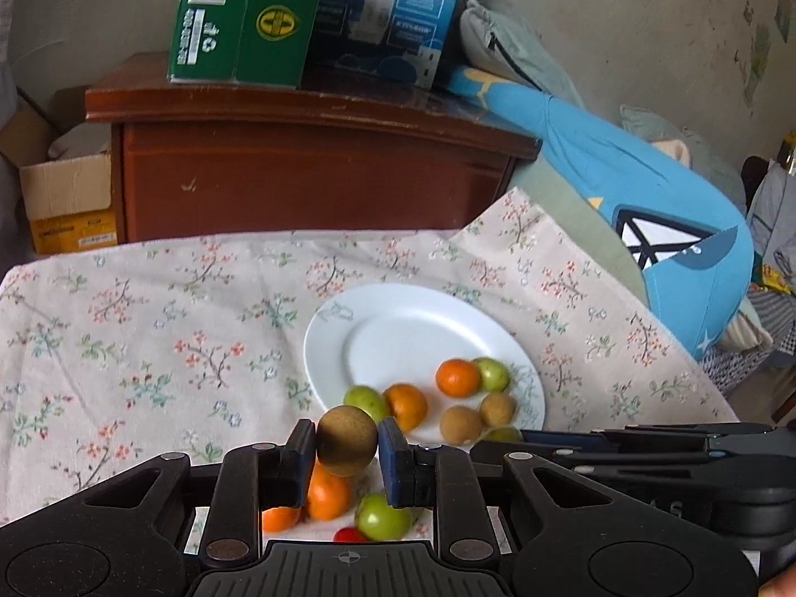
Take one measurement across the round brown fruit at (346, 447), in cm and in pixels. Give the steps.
Actual span ≈ 2.6 cm
Edges: (346, 405), (346, 476)
Span in pixels = 476 - 405 = 71 px
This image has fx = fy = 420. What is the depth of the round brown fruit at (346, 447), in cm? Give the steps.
Distance from the camera = focal length · actual span / span in pixels = 420 · 2.6 / 71 = 15.4 cm
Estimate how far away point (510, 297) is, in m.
0.46
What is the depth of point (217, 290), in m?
0.36
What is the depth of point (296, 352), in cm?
32.9
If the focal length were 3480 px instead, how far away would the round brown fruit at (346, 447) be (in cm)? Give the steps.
Distance from the camera = focal length · actual span / span in pixels = 3480 · 2.6 / 71 = 127.4 cm
